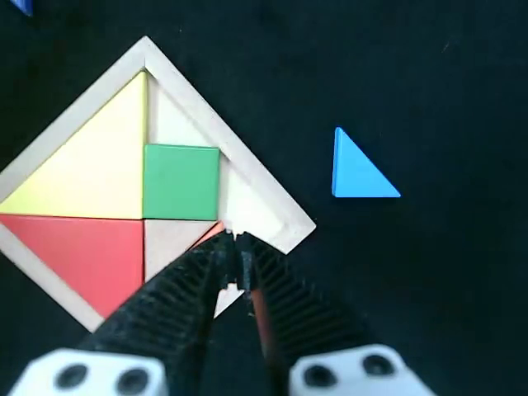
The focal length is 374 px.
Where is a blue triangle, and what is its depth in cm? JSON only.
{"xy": [357, 172], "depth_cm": 18.6}
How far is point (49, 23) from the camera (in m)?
0.168
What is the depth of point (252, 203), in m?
0.189
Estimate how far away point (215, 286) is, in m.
0.115
